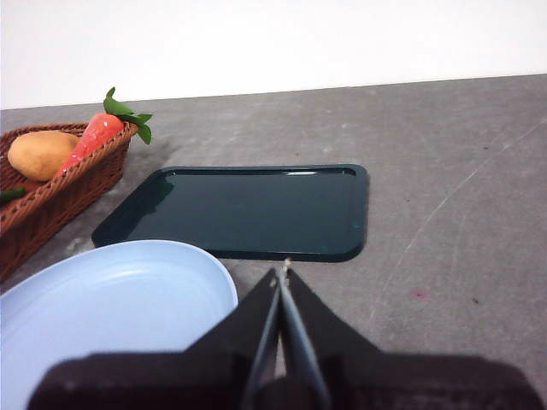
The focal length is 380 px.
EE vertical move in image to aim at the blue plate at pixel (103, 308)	down
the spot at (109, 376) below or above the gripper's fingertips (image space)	below
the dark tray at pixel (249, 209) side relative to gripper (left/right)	left
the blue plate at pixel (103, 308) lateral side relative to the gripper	left
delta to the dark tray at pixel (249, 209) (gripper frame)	left by 3.3 cm / down by 7.7 cm / forward by 26.4 cm
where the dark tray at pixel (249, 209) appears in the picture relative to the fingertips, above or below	above
